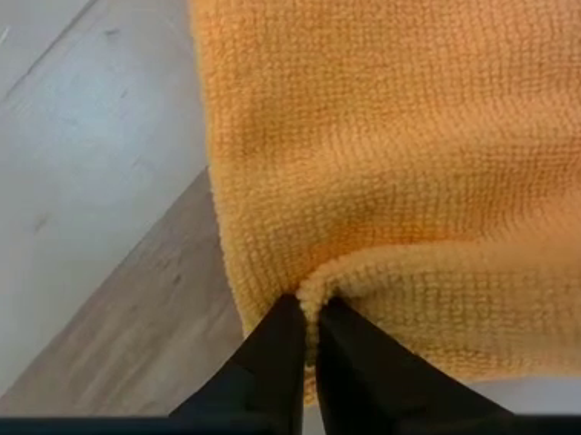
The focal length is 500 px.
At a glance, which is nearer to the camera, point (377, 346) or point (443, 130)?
point (377, 346)

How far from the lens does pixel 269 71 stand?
99mm

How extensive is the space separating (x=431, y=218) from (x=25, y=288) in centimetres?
8.5

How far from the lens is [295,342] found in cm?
8.1

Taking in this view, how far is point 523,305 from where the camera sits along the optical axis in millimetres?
102

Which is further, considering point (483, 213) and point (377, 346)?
point (483, 213)

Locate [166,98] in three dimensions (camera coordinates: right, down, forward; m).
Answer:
(-0.025, -0.023, 0.097)

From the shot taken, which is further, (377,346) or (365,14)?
(365,14)

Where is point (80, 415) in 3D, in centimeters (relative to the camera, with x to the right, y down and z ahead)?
(-4.5, 4.2, 10.1)

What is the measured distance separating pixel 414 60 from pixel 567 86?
0.032m

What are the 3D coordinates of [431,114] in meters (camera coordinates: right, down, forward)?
(0.029, -0.021, 0.105)

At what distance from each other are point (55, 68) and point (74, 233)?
0.107 ft

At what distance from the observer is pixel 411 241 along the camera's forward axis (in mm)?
106

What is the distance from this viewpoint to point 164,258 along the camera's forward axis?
3.92 inches

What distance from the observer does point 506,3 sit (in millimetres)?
104

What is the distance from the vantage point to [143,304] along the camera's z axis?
10.0 centimetres

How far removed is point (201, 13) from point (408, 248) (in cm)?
6.2

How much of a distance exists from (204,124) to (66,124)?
0.027 m

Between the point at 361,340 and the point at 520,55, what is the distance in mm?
68

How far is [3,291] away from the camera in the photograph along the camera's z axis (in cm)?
9.6

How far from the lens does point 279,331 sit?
8.5cm
